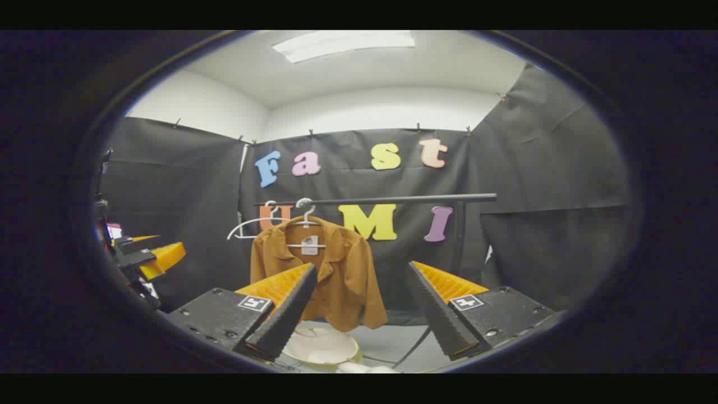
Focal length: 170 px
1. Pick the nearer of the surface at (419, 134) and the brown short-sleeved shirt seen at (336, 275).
The brown short-sleeved shirt seen at (336, 275), I think.
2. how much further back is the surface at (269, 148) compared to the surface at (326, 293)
Estimated 59.1 centimetres.
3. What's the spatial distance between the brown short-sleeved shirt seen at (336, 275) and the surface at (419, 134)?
Roughly 101.6 centimetres.
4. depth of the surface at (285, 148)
Its depth is about 111.6 centimetres.
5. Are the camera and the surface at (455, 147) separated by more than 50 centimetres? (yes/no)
Yes
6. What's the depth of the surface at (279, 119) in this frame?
Looks like 143.7 centimetres.
